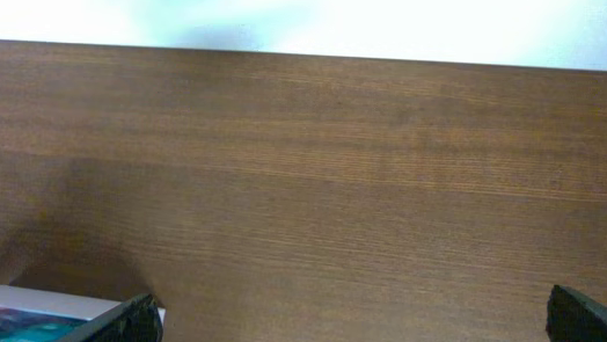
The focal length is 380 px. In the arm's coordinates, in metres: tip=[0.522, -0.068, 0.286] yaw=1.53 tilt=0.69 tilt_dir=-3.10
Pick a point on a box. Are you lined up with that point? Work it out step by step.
Box: pixel (24, 310)
Where the gripper would land if it went straight down: (360, 285)
Offset right in the image ≈ -0.283 m
Offset up in the image ≈ -0.021 m
Image right, in the arm's axes = (cos(yaw), sin(yaw)) = (cos(1.53), sin(1.53)) = (0.041, 0.999)
Image up, in the arm's axes = (-sin(yaw), cos(yaw)) = (-0.999, 0.041)
Move = offset right · image right + offset up · image up = -0.283 · (0.041, 0.999) + (-0.021) · (-0.999, 0.041) = (0.009, -0.284) m
Goal = tip + move = (0.522, -0.068) + (0.009, -0.284) = (0.531, -0.352) m
Distance to move = √(0.009² + (-0.284)²) = 0.284 m
Lined up (within 0.02 m)? 0.284 ≥ 0.02, so no
